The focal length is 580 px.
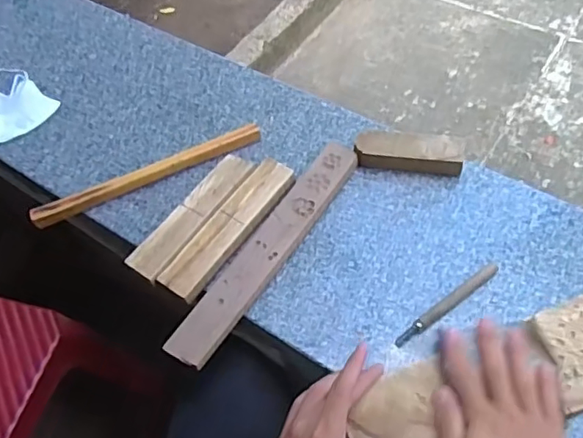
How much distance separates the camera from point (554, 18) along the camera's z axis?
6.698ft

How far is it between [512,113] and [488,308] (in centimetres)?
140.0

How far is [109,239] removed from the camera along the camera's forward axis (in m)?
0.759

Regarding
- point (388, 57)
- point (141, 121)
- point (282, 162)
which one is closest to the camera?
point (282, 162)

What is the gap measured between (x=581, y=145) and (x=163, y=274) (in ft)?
4.966

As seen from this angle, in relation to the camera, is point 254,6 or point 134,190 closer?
point 134,190

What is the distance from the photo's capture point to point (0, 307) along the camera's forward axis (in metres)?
0.806

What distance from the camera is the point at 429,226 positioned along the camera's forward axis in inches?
25.08

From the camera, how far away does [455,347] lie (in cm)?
53.5

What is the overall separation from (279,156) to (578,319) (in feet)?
1.217

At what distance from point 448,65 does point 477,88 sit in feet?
0.462

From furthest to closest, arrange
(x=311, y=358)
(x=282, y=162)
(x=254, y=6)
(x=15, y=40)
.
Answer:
(x=254, y=6)
(x=15, y=40)
(x=282, y=162)
(x=311, y=358)

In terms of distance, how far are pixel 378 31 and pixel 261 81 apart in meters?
1.417

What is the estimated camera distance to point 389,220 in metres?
0.647

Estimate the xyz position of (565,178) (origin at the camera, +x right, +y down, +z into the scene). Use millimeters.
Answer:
(781, -116, 1663)

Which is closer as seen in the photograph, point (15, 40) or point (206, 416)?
point (206, 416)

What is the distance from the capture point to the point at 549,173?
167.8cm

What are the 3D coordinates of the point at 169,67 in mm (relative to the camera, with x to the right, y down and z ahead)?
(-173, -214, 825)

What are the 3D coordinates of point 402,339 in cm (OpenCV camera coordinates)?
(10.8, 11.8, 56.9)

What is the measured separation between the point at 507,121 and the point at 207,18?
4.298 feet

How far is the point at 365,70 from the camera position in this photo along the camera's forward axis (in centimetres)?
199.8

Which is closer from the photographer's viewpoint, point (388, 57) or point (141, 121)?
point (141, 121)

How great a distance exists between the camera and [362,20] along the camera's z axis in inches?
83.15
